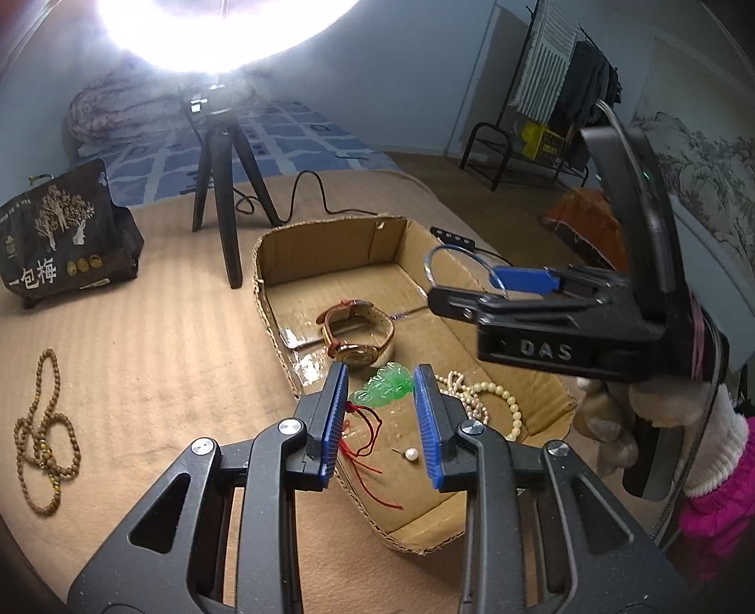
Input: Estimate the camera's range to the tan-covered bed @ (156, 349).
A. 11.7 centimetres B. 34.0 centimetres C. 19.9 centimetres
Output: C
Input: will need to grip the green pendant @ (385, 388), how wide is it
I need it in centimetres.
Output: 1.5 centimetres
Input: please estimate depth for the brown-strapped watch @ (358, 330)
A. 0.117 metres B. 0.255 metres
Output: B
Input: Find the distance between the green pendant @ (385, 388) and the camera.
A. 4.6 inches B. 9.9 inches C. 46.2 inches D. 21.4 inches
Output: A
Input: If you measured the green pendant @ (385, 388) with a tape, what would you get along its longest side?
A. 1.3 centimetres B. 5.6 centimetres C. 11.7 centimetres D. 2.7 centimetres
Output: D
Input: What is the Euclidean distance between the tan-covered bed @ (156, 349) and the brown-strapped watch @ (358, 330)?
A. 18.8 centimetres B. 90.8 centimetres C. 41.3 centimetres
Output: A
